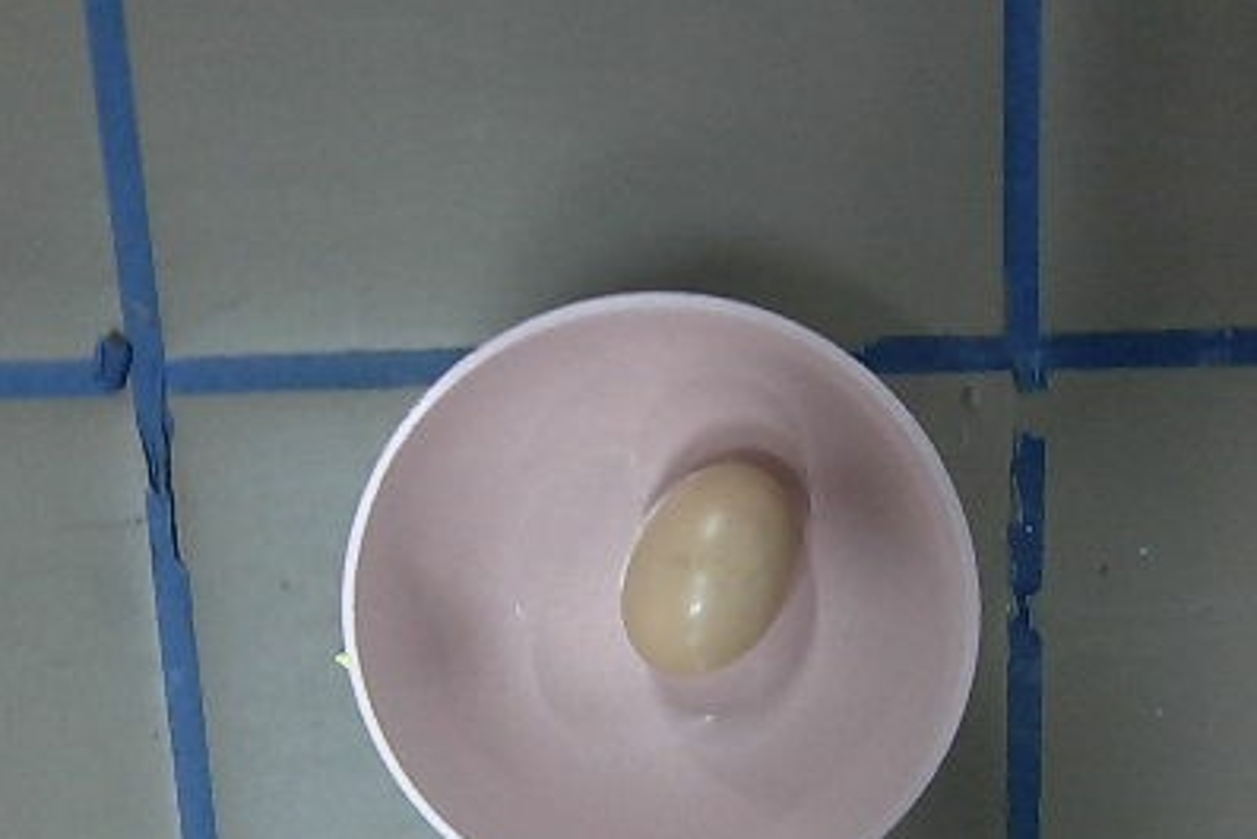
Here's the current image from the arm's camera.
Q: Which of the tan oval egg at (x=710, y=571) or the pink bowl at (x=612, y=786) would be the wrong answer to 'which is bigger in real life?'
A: the tan oval egg
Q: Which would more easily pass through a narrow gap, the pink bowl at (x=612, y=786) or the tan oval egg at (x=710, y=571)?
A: the tan oval egg
